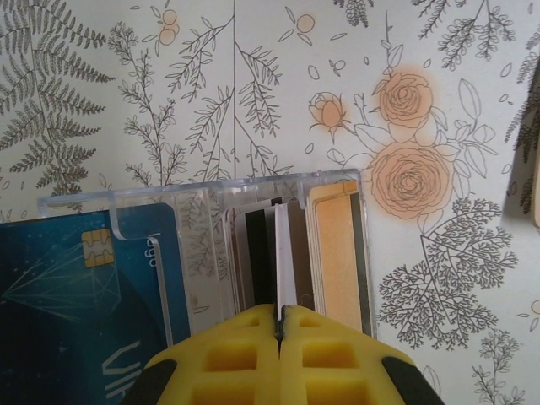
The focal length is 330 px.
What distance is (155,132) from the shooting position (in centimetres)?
18.9

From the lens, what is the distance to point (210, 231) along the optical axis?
18.8 centimetres

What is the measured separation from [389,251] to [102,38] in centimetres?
20.2

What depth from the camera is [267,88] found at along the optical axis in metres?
0.18

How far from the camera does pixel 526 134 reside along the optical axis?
159mm

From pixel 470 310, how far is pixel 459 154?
8.1 cm

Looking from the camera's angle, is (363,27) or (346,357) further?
(363,27)

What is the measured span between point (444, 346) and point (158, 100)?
0.21 metres

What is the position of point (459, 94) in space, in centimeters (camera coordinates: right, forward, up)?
(9.3, 16.2, 5.4)

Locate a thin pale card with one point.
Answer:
(282, 245)

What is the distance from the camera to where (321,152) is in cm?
17.5

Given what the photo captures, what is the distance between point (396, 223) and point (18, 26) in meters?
0.25

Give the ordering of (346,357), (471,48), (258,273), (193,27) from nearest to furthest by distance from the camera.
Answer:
(346,357) → (258,273) → (471,48) → (193,27)

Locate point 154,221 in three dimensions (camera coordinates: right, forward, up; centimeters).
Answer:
(-3.7, 10.4, -0.6)

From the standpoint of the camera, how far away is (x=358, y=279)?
0.15 metres

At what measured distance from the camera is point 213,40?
0.18 m

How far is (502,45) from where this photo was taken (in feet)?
0.52

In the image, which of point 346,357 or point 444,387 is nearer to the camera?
point 346,357
